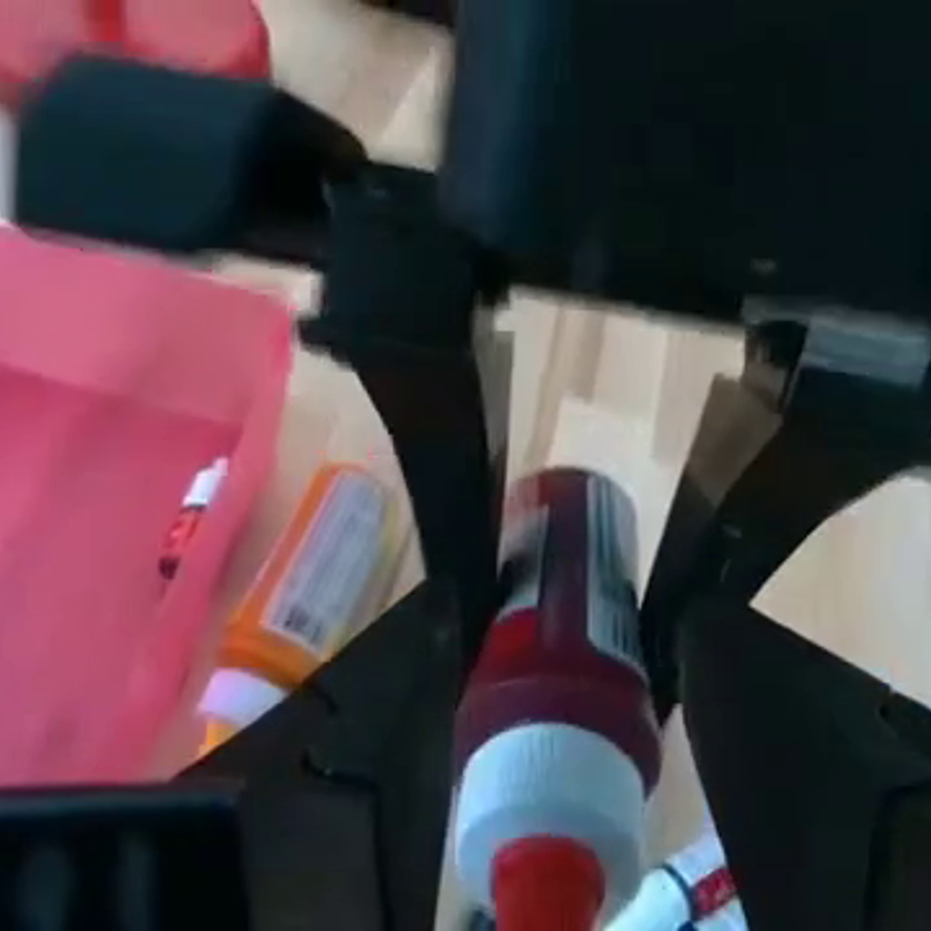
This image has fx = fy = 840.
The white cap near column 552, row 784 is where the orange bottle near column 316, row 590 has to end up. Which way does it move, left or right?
right
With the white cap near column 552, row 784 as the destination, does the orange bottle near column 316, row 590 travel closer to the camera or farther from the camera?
closer
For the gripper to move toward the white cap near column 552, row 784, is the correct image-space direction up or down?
down
